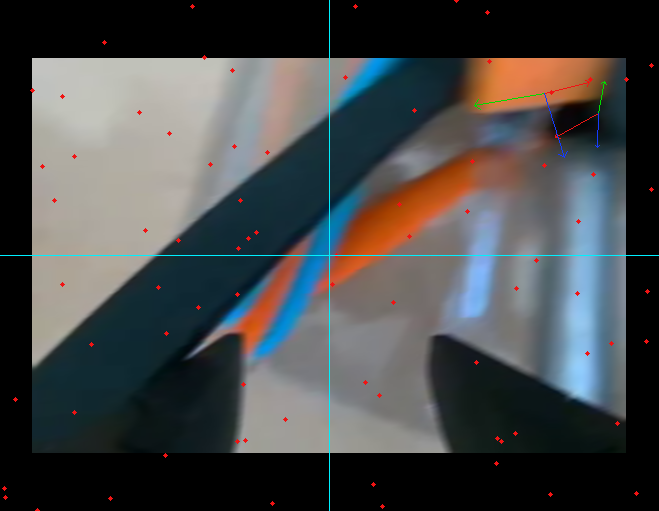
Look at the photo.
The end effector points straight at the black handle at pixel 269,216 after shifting 15 mm left and 34 mm up.
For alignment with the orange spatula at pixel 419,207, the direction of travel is right.
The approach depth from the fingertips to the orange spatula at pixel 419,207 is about 61 mm.
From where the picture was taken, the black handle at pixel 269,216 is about 90 mm away.
